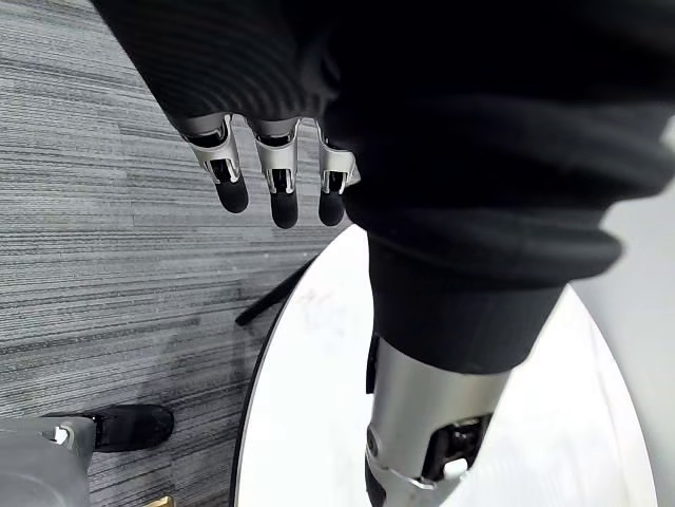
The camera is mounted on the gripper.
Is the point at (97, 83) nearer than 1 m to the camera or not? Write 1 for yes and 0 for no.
1
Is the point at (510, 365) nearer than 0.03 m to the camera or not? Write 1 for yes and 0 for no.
0
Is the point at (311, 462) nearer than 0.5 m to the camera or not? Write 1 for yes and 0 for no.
1
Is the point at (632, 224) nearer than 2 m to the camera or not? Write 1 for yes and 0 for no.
1
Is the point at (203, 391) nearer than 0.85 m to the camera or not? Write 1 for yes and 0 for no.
1
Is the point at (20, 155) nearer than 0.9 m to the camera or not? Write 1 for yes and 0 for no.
1
